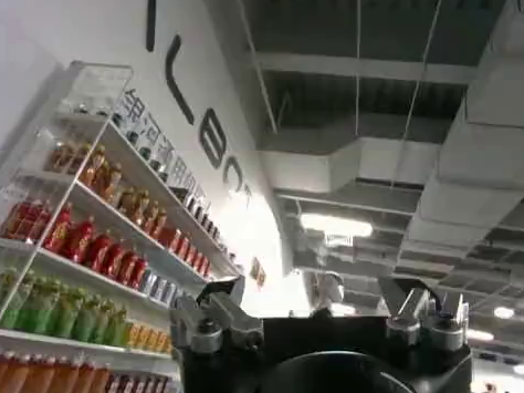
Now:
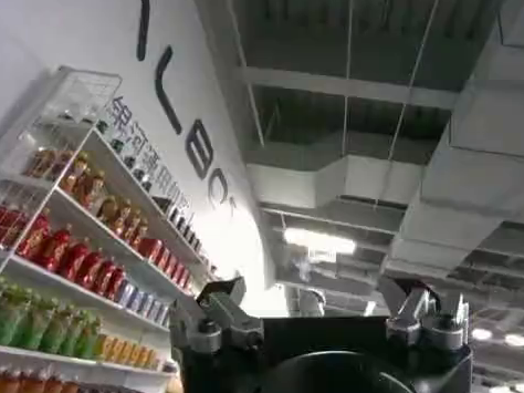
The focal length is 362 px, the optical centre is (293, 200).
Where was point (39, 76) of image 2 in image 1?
[53, 72]
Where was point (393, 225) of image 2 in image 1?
[410, 206]
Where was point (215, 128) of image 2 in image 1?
[226, 117]
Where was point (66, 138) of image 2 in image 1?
[83, 133]
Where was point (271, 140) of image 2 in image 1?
[283, 125]
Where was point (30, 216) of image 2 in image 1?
[53, 210]
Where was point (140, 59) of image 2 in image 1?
[150, 49]
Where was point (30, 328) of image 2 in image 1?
[61, 317]
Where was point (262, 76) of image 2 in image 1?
[272, 62]
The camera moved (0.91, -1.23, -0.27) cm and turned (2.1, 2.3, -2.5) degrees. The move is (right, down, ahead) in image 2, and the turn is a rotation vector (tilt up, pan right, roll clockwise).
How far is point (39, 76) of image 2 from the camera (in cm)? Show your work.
Same point in image 1: (53, 72)
Lens distortion: small
With the camera's turn undone = (53, 72) rotated by (-2.1, -2.3, 2.5) degrees = (40, 73)
Parallax in y = 73 - 76 = -3 px, too small to triangulate
Depth by eye ≈ 153.0 cm
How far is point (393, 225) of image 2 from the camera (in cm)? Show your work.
Same point in image 1: (410, 206)
Lens distortion: small
With the camera's turn undone = (410, 206) rotated by (-2.1, -2.3, 2.5) degrees = (394, 224)
Parallax in x = 394 - 393 = 1 px, too small to triangulate
Depth by eye ≈ 459.3 cm
